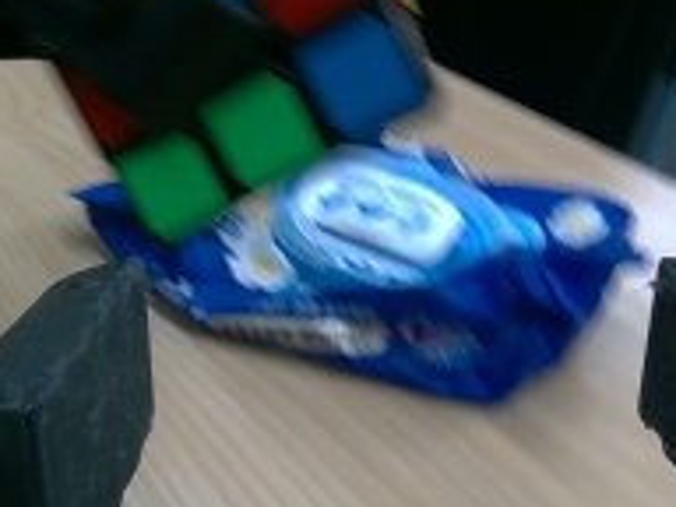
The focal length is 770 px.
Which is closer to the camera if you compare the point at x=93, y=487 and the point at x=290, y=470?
The point at x=93, y=487, I think.

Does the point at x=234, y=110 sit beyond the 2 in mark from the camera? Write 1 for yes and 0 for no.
1

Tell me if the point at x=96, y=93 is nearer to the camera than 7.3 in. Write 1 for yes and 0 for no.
1

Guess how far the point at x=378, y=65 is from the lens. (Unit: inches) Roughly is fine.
It's 5 in away.

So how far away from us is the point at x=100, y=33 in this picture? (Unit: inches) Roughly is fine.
It's roughly 4 in from the lens.

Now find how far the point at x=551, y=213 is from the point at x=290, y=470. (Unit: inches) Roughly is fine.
They're about 7 in apart.

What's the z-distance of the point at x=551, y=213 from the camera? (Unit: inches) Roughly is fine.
13 in, roughly.

